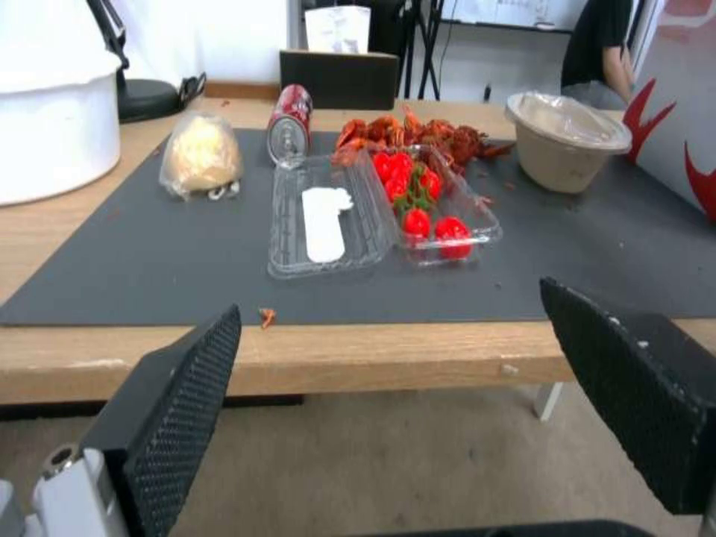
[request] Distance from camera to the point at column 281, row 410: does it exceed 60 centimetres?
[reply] Yes
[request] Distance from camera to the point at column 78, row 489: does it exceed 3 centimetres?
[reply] Yes
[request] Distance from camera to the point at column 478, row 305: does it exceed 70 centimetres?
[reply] No
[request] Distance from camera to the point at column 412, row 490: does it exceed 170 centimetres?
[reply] No
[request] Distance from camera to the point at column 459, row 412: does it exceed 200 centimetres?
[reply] No
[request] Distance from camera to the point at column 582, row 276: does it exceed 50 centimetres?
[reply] No
